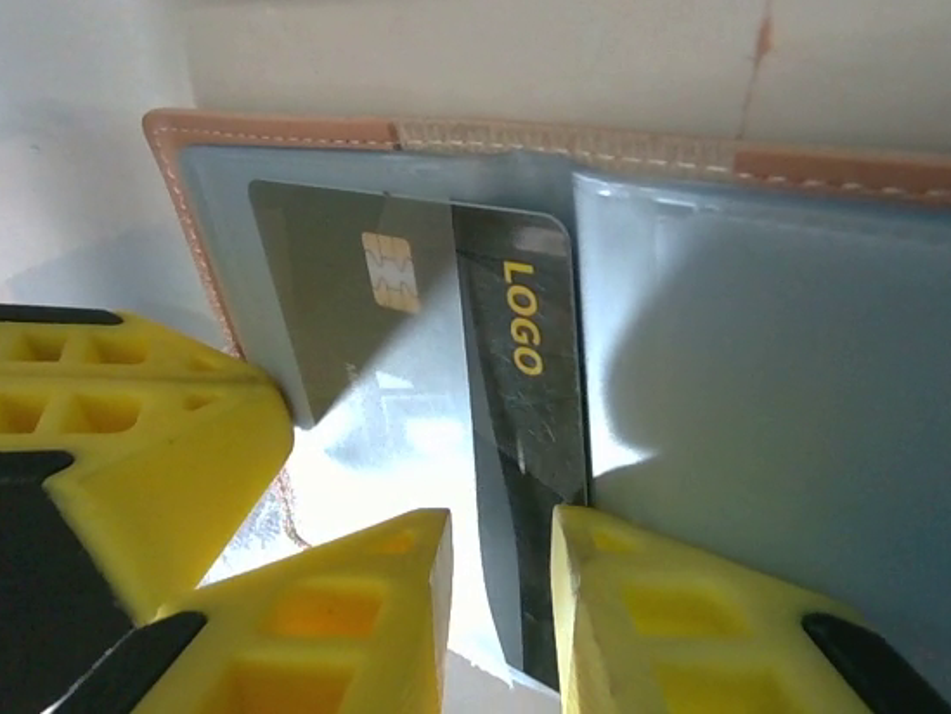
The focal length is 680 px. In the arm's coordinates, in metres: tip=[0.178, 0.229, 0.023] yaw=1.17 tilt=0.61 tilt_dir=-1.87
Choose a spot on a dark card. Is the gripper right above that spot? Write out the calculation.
Dark card: pixel (524, 454)
Where the gripper would land: (522, 519)
Gap right in the image ≈ 0.000 m
Gap up in the image ≈ 0.013 m
Image right, in the arm's axes = (cos(yaw), sin(yaw)) = (cos(1.17), sin(1.17)) = (0.390, 0.921)
Image up, in the arm's axes = (-sin(yaw), cos(yaw)) = (-0.921, 0.390)
Move = gap right × image right + gap up × image up = 0.000 × (0.390, 0.921) + 0.013 × (-0.921, 0.390) = (-0.012, 0.005) m
Goal = tip + move = (0.178, 0.229) + (-0.012, 0.005) = (0.166, 0.234) m
Length of the move = √((-0.012)² + 0.005²) = 0.013 m
Lined up (within 0.02 m)? 0.013 < 0.02, so yes
